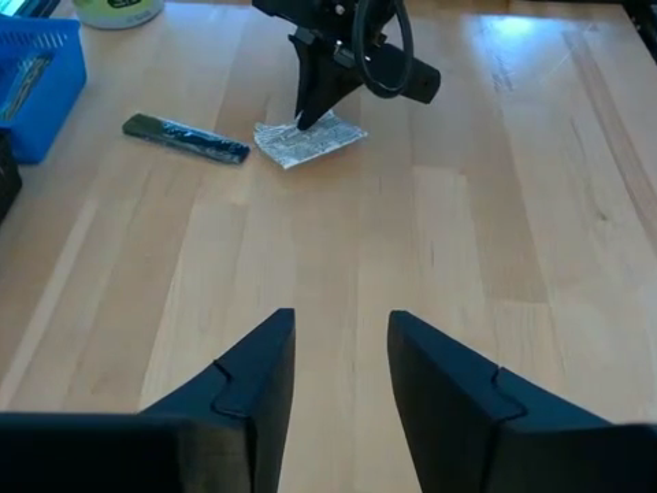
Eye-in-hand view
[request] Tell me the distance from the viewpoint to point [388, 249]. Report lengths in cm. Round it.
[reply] Approx. 36 cm.
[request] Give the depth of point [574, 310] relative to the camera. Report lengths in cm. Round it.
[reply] Approx. 34 cm.
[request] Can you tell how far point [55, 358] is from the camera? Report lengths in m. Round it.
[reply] Approx. 0.29 m.
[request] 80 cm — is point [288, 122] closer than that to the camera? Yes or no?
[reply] Yes.
